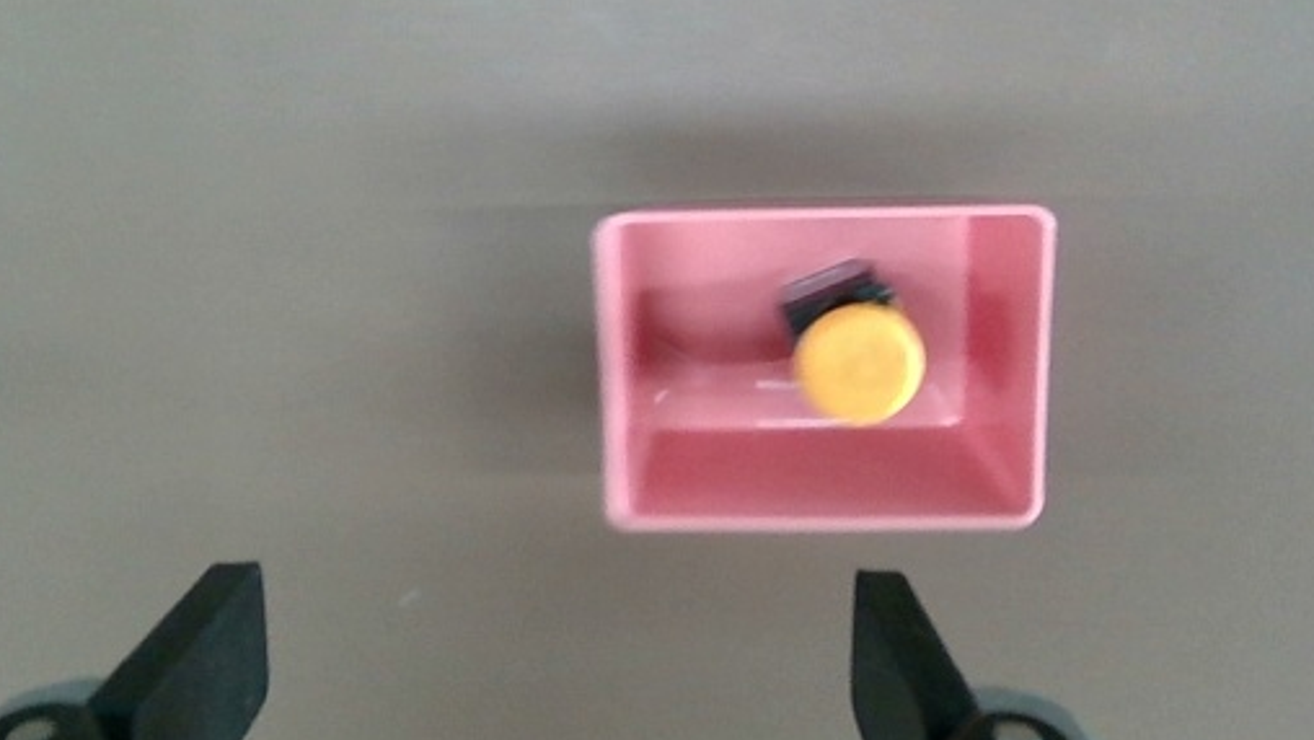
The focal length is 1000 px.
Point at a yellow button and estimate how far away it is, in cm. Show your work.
Pixel: (862, 358)
Edges: (816, 407), (903, 319)
Span in pixels = sqrt((903 - 816)^2 + (407 - 319)^2) = 124 px
True span ≈ 3.9 cm
Depth = focal length * true span / span in pixels = 1000 * 3.9 / 124 = 31.5 cm
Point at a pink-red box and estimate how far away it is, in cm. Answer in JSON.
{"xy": [717, 446], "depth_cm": 39.5}
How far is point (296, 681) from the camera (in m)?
0.43
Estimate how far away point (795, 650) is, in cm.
42.0
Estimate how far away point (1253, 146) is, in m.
0.38
